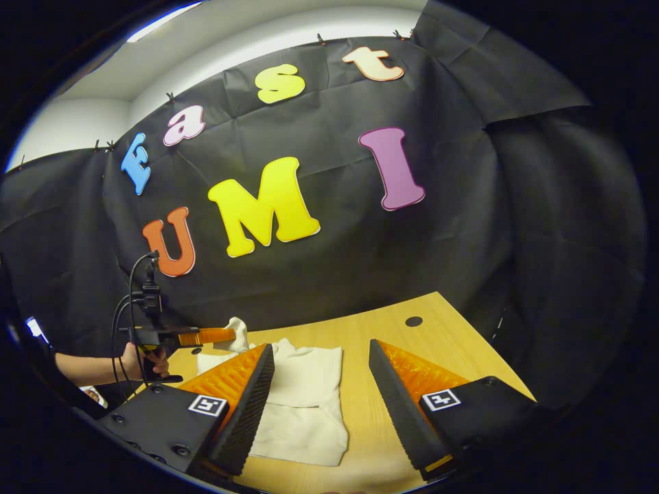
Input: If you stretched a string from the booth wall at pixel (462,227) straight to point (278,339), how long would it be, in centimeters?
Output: Just about 82.6 cm.
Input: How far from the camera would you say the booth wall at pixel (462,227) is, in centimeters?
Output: The booth wall at pixel (462,227) sits about 71.2 cm away.
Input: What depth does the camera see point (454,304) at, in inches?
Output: Close to 30.3 in.
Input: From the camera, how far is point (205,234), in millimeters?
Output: Point (205,234) sits about 759 mm away.
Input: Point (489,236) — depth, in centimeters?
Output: About 69.8 cm.
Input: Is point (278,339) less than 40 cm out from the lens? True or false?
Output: False
